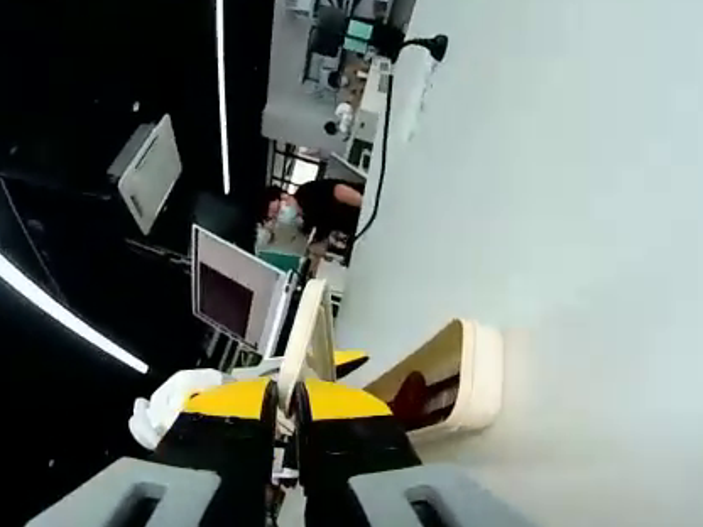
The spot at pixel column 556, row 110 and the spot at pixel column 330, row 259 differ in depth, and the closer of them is the spot at pixel column 556, row 110.
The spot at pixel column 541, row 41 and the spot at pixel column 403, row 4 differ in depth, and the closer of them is the spot at pixel column 541, row 41.
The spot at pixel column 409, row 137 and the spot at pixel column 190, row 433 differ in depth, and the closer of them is the spot at pixel column 190, row 433.
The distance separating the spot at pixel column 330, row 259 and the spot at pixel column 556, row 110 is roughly 2310mm.
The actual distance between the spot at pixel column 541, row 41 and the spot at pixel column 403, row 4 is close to 5250mm.
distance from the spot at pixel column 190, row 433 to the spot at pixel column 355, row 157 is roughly 3884mm
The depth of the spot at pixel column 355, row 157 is 3772mm.
